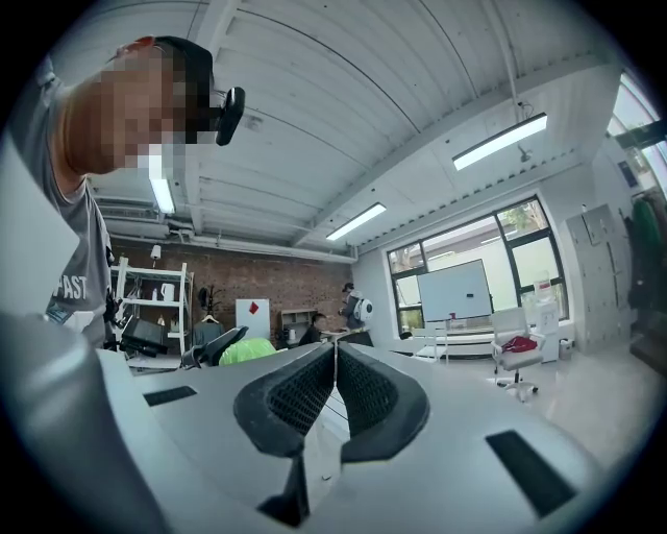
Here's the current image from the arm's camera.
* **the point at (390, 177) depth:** 73 in
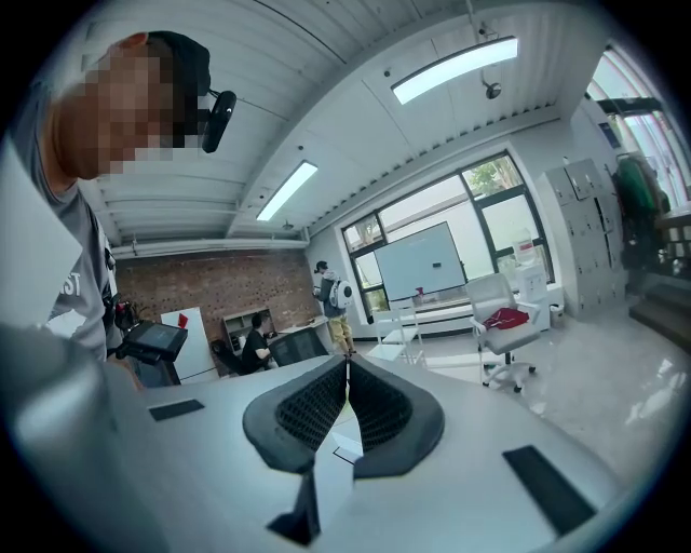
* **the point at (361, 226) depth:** 134 in
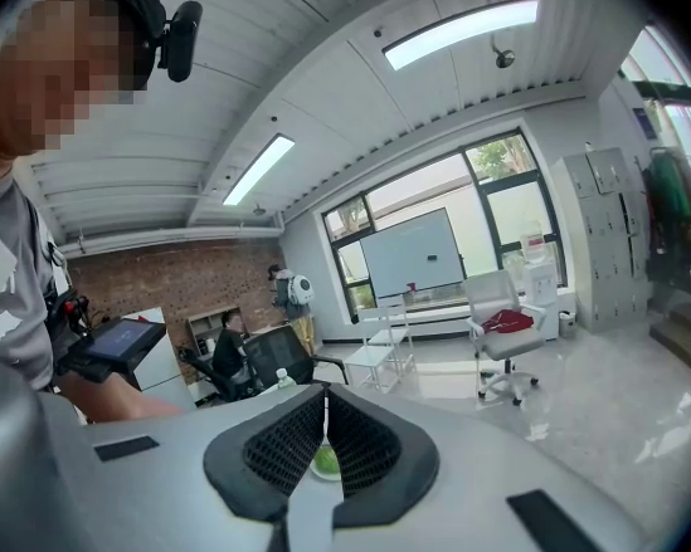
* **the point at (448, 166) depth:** 96 in
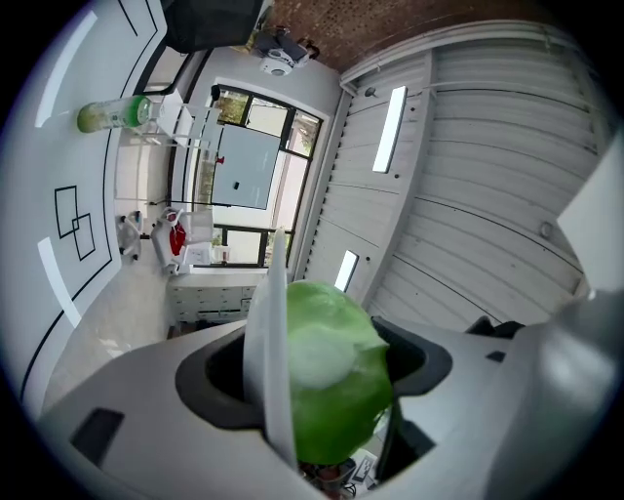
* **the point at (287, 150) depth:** 101 in
